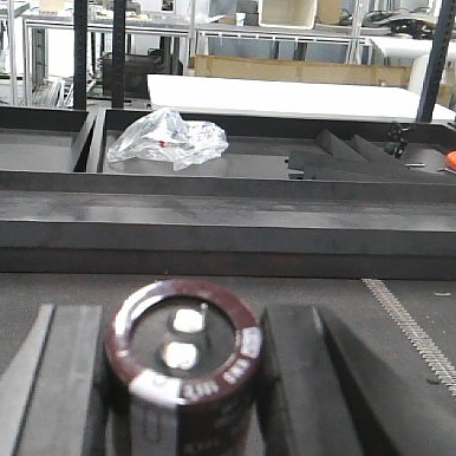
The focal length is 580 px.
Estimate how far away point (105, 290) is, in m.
0.748
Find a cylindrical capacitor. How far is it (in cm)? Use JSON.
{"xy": [184, 338], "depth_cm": 10.1}
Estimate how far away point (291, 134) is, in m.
1.766
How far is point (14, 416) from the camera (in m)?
0.084
